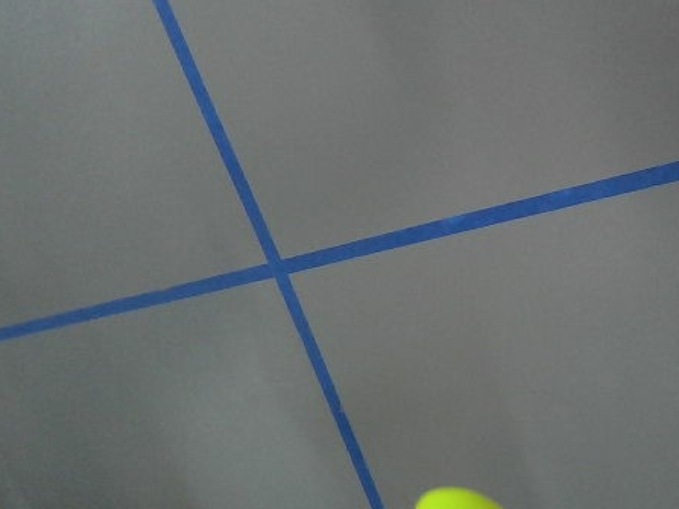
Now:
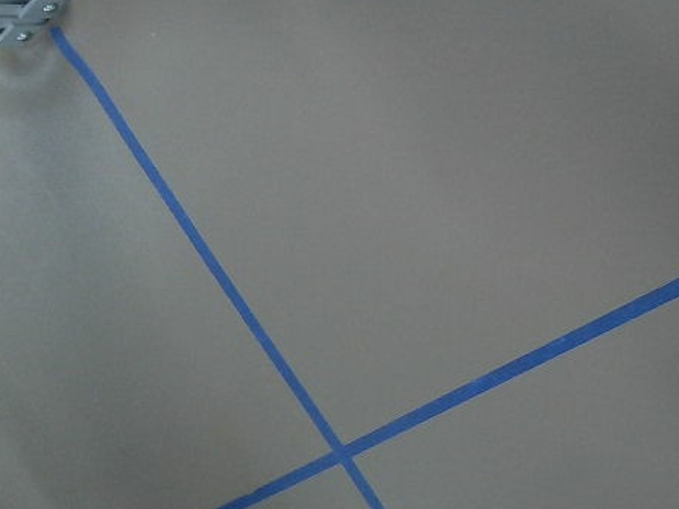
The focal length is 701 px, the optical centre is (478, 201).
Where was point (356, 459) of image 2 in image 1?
[292, 276]
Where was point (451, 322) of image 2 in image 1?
[442, 145]
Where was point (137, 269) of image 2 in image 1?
[70, 1]
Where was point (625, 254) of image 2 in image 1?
[669, 106]
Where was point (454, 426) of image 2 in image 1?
[415, 263]
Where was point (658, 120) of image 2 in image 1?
out of view
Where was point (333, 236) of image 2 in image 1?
[322, 10]
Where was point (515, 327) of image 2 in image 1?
[515, 165]
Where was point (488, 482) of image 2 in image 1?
[438, 331]
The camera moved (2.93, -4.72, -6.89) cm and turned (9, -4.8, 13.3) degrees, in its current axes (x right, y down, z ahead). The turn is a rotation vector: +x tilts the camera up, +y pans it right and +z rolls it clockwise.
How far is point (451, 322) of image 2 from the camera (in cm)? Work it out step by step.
Match in image 1: (442, 145)
Lens distortion: small
With the camera's turn undone = (442, 145) rotated by (-9, 4.8, -13.3) degrees = (501, 257)
Disparity in y = 257 − 322 = -65 px
Pixels from centre = 257 − 201 = 56 px
Depth = (focal length × move down − pixels from centre × move ahead) / disparity = (701 × (-4.72) − 56 × (-6.89)) / (-65) = (-3308.72 − (-385.84)) / (-65) = -2922.88 / (-65) = 45.0 cm
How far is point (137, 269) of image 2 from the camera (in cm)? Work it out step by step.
Match in image 1: (70, 1)
Lens distortion: small
With the camera's turn undone = (70, 1) rotated by (-9, 4.8, -13.3) degrees = (132, 206)
Disparity in y = 206 − 269 = -63 px
Pixels from centre = 206 − 201 = 5 px
Depth = (focal length × move down − pixels from centre × move ahead) / disparity = (701 × (-4.72) − 5 × (-6.89)) / (-63) = (-3308.72 − (-34.45)) / (-63) = -3274.27 / (-63) = 52.0 cm
